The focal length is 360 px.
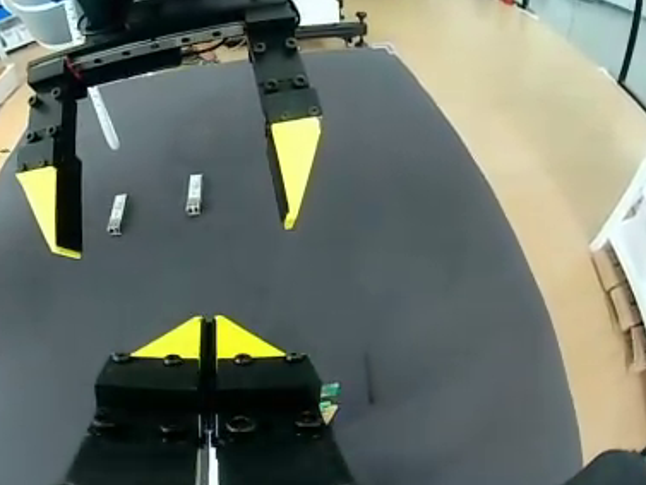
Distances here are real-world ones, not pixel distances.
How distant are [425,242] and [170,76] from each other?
493mm

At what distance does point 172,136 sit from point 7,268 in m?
0.277

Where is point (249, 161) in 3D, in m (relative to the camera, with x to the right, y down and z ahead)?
(-0.084, -0.093, 0.406)

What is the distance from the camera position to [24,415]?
211 millimetres

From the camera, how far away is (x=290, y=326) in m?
0.292

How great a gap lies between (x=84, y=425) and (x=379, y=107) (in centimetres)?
49.8

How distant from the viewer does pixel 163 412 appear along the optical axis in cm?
6.5

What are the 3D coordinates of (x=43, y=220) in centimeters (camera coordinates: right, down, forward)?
(-10.5, -0.5, 10.8)

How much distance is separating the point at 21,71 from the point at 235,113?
3513 millimetres

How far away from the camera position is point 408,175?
1.301 ft

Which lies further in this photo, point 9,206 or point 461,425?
point 9,206

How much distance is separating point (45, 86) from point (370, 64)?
525 mm

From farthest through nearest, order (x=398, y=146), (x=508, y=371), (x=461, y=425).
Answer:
(x=398, y=146) → (x=508, y=371) → (x=461, y=425)

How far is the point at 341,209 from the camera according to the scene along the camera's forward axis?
36.6 cm

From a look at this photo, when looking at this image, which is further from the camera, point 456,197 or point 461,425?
point 456,197

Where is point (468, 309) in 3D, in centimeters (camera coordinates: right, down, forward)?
(13.2, 6.1, 30.2)

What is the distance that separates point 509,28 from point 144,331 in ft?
11.536

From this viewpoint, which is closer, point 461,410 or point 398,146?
point 461,410

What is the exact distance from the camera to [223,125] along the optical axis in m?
0.446

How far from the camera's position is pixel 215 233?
0.345 meters

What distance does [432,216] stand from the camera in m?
0.363

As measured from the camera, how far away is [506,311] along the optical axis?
30.0cm

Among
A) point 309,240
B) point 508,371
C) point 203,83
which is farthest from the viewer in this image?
point 203,83
